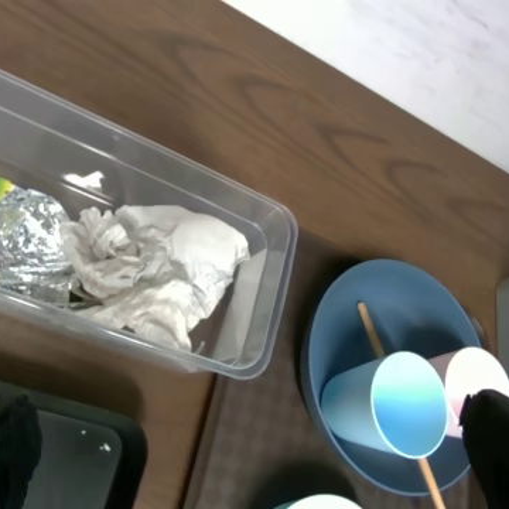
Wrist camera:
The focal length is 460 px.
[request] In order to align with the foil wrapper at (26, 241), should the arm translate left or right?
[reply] Looks like left.
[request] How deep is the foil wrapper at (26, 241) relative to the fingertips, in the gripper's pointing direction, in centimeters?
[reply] Approx. 22.2 centimeters.
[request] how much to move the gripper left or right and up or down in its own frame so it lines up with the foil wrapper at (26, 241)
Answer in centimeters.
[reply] It's 15.6 centimeters to the left and 6.0 centimeters down in the gripper's frame.
